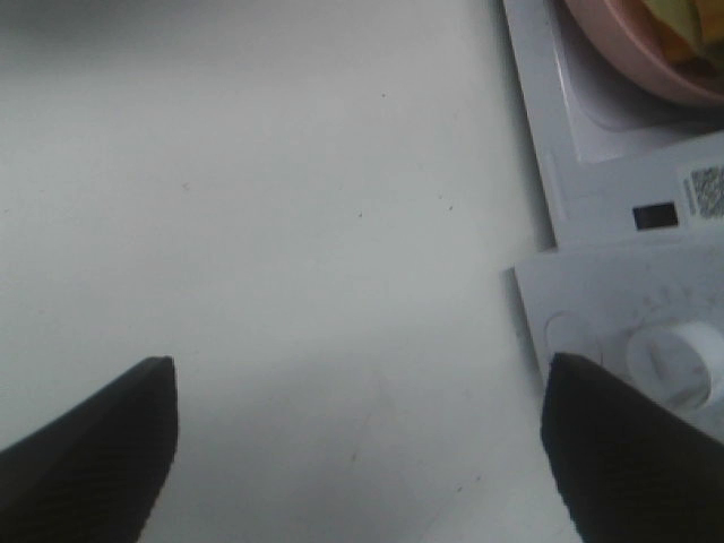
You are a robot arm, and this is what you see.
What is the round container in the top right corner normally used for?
It is a bowl, normally used for holding food or other small items.

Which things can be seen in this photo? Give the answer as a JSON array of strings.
["pale tabletop", "pink bowl with orange and yellowish-green pieces", "grey device with a white knob", "dark gripper fingers"]

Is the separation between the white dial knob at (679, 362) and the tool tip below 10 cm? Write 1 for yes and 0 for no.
0

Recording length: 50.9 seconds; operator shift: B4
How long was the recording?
50.9 seconds

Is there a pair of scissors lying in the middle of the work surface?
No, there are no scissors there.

